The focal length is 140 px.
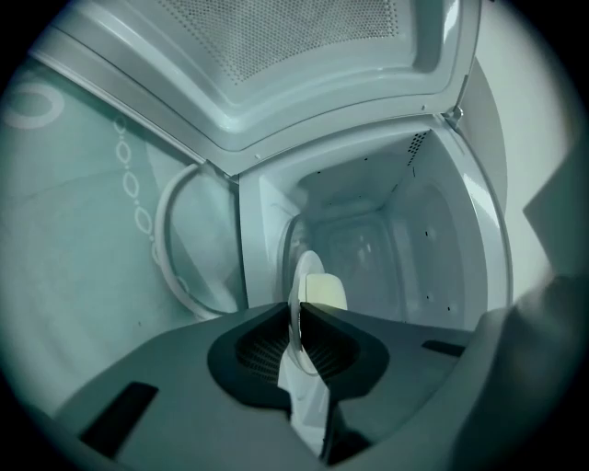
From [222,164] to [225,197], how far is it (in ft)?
0.119

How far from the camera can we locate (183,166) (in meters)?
0.097

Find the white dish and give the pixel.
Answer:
[306, 271]

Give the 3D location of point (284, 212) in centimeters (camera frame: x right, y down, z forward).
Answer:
(-1.1, -2.7, 16.8)

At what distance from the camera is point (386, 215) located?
28.7 cm

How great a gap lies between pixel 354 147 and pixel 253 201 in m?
0.110

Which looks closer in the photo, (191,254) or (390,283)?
(191,254)

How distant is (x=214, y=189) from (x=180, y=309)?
0.371 ft

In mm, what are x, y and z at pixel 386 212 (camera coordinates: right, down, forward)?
(213, -51, 282)

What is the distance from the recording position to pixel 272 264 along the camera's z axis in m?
0.127

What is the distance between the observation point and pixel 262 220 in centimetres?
12.9

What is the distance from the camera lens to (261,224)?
12.9 centimetres

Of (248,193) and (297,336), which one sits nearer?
(297,336)

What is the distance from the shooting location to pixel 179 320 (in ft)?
0.243

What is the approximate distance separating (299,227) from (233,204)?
9.2cm

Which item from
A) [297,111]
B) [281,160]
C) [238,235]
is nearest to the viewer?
[297,111]

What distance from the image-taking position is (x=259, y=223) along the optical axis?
129 millimetres

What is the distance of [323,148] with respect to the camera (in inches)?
4.44
